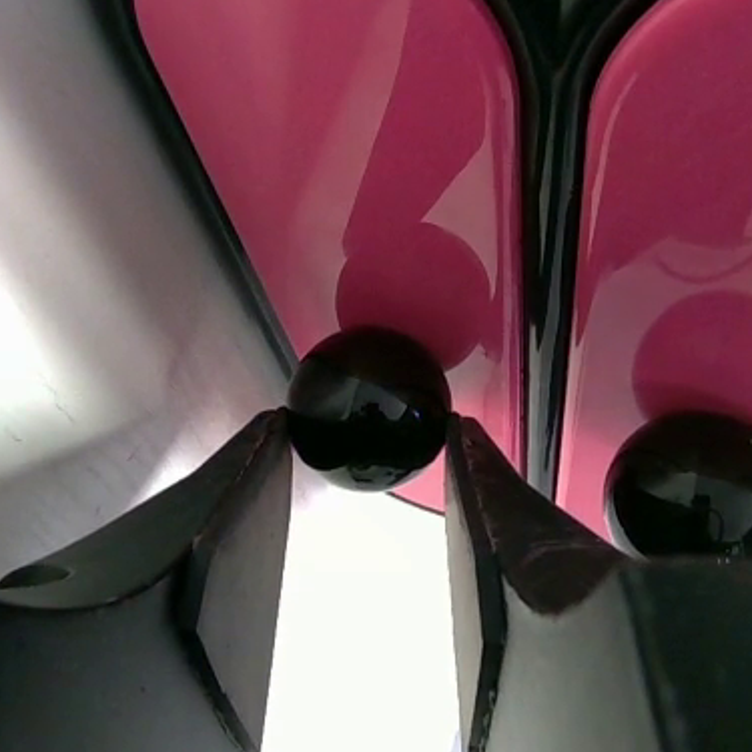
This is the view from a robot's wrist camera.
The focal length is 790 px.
What's the minimum gripper opening that fits around the black round knob located at x=367, y=404 in cm? Return JSON. -> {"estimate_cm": 2.9}
I want to know how far the black round knob located at x=367, y=404 is from the camera. Use cm. Return JSON. -> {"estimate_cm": 13.4}
